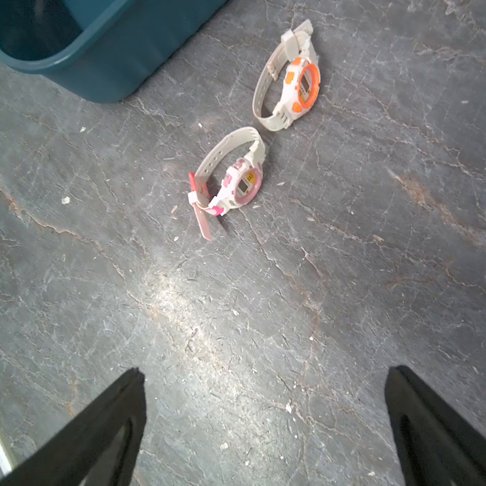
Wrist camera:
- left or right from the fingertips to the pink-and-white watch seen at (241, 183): left
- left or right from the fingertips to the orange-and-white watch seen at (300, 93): right
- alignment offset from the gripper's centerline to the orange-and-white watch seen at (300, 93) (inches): right: 0.9 and up: 3.4
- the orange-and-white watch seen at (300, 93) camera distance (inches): 7.3
